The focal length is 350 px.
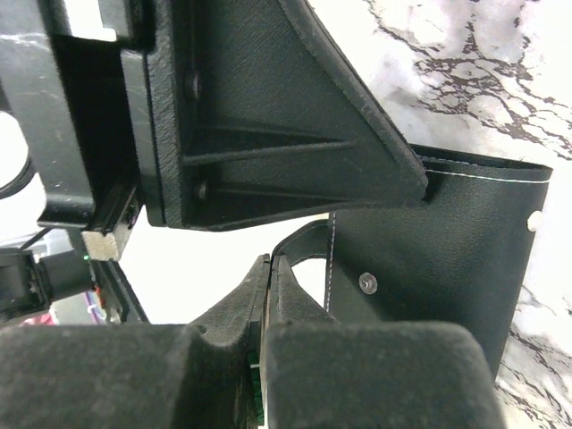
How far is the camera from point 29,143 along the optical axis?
6.7 cm

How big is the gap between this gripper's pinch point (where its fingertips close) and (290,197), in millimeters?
47

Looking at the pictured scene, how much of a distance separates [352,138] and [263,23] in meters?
0.04

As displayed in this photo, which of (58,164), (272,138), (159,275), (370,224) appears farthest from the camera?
(159,275)

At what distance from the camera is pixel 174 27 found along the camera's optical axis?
66 mm

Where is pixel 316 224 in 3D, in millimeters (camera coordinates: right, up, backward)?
(14, -4, -173)

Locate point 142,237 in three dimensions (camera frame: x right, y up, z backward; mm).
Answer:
(-153, -21, -366)

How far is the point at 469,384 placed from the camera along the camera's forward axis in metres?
0.03

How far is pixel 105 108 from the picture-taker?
74mm

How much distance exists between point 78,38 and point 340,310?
14.1 cm

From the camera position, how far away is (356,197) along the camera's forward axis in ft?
0.38

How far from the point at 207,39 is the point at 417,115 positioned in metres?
0.09

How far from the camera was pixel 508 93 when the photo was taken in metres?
0.12

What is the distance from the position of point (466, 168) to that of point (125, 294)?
0.44 m

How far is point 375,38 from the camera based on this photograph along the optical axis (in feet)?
0.47

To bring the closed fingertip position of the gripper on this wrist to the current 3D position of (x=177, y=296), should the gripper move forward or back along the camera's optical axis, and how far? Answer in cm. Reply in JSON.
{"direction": "forward", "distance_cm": 18.7}

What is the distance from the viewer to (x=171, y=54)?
0.07 m

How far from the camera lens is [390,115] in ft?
0.48

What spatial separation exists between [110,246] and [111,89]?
0.03 m

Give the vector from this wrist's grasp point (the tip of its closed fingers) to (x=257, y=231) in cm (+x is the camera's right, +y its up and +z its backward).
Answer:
(-1.4, 1.1, -7.6)

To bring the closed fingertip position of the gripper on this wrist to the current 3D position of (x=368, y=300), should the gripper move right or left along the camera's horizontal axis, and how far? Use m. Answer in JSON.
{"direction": "right", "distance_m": 0.040}

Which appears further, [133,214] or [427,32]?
[427,32]

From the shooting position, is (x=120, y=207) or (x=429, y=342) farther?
(x=120, y=207)

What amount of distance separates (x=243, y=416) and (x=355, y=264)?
94mm

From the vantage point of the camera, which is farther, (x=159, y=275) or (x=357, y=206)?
(x=159, y=275)

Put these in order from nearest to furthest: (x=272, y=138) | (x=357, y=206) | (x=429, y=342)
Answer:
(x=429, y=342), (x=272, y=138), (x=357, y=206)

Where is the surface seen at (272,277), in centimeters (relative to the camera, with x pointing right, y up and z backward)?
(-0.6, -2.0, -11.7)
